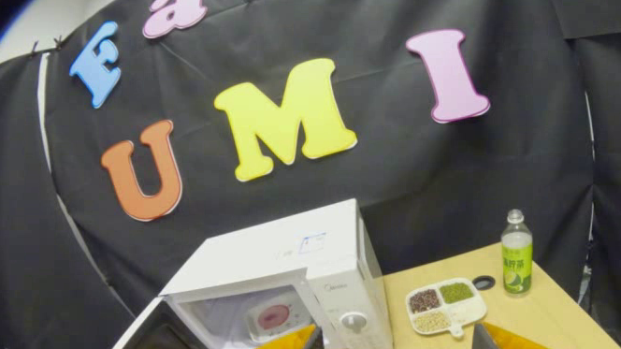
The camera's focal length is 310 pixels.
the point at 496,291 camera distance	19 inches
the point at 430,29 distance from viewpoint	26 inches
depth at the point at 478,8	24 inches
